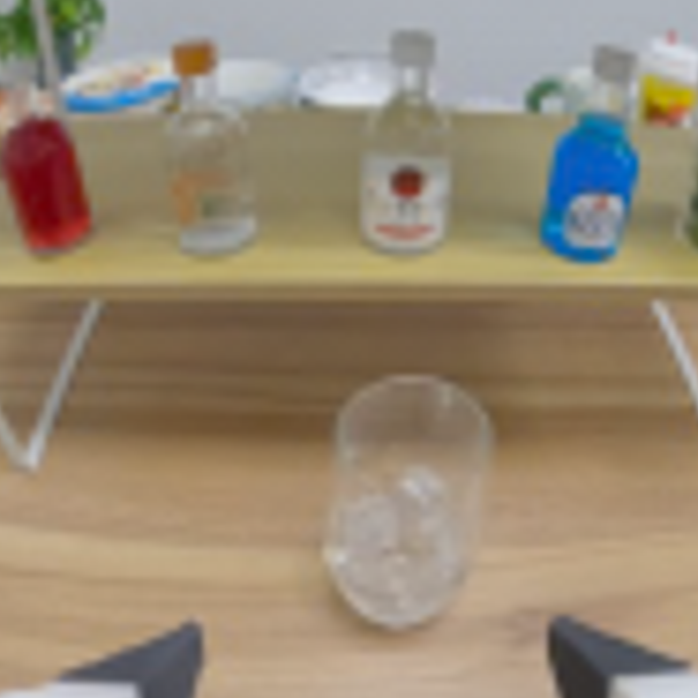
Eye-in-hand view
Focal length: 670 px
(1) From the camera's point of view, which is nearer: the red label located at (409, 153) or the point at (521, 326)?
Solution: red label located at (409, 153)
(2) Can you tell me which is farther away, the point at (206, 446) or the red bottle located at (48, 176)?
Solution: point at (206, 446)
(3) ok so the point at (71, 153) and the point at (78, 409), which one is further away from the camera in this shot
Solution: point at (78, 409)
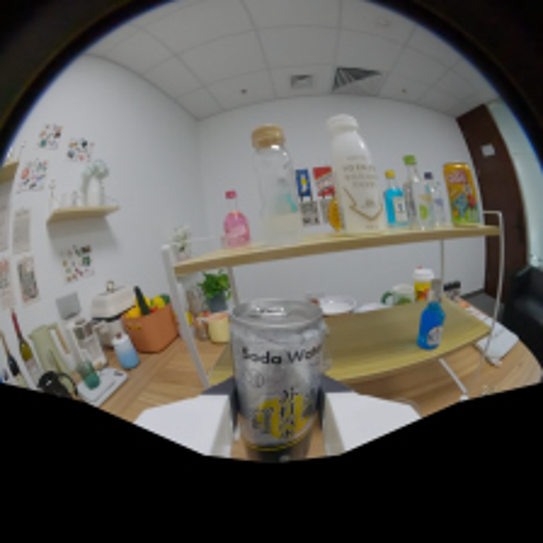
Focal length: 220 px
(4) From the camera's point of view, which is nearer: the point at (439, 284) or the point at (161, 376)?
Solution: point at (439, 284)
(5) Can you tell me which is farther away, the two-tier wooden shelf located at (340, 248) or the point at (299, 107)?
Solution: point at (299, 107)
(6) ok so the point at (132, 246) and the point at (287, 221), which one is further away from the camera in this shot
Solution: point at (132, 246)
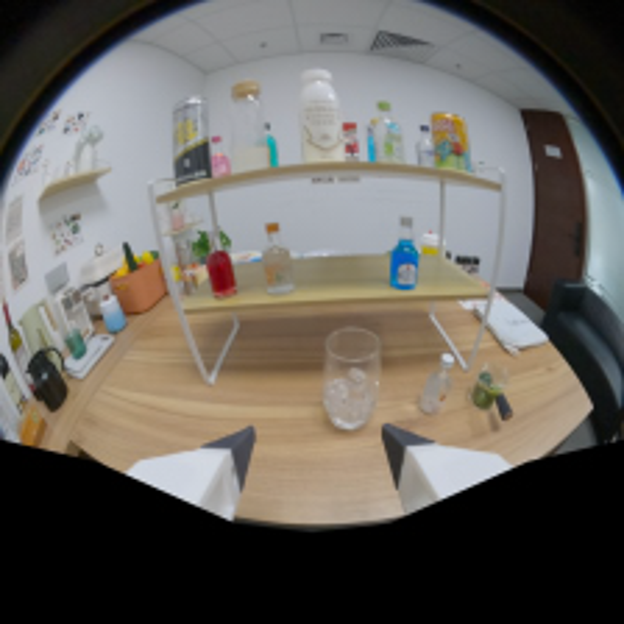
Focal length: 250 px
(7) From the camera's point of view, which is nearer: the point at (277, 408) or the shelf bottles located at (318, 115)?
Solution: shelf bottles located at (318, 115)
(8) Can you tell me which is farther away, the point at (346, 461) or the point at (472, 385)?
Solution: point at (472, 385)
(9) ok so the point at (435, 344) and the point at (360, 271), which one is further away from the camera in this shot
Solution: point at (435, 344)
